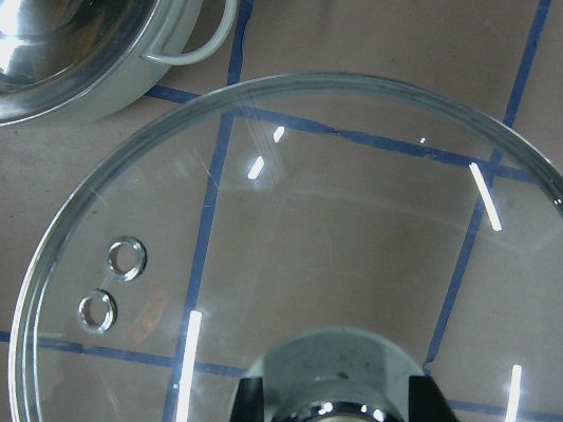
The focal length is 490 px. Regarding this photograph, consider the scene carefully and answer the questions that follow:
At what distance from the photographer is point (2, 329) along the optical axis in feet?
1.45

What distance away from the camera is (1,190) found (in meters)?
0.41

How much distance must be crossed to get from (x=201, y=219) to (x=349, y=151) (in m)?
0.14

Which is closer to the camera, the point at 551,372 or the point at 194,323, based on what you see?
the point at 194,323

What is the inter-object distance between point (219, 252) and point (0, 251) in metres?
0.18

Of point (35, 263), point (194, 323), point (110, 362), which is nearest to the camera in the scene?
point (35, 263)

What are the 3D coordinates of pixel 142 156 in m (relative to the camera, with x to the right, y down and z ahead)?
(-0.054, -0.021, 0.193)

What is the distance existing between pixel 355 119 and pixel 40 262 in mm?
279

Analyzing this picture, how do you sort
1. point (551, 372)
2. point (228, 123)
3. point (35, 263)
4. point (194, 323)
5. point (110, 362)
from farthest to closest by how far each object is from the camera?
point (551, 372) > point (194, 323) > point (110, 362) > point (228, 123) > point (35, 263)

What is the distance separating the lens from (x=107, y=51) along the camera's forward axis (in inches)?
10.69

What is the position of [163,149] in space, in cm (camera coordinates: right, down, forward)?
(-4.6, -2.4, 19.4)

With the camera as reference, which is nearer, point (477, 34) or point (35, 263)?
point (35, 263)

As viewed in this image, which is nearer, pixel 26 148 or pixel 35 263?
pixel 35 263

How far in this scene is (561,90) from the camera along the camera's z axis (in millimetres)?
412

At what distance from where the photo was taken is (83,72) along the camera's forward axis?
10.77 inches

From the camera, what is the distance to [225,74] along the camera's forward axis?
1.318ft

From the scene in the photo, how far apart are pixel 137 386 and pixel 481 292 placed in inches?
12.40

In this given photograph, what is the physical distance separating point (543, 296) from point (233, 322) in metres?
0.28

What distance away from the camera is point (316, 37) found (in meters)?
0.40

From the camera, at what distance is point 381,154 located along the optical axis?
41.3 centimetres

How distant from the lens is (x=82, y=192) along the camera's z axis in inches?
7.54

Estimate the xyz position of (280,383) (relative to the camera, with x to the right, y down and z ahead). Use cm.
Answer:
(0.0, 5.3, 14.8)
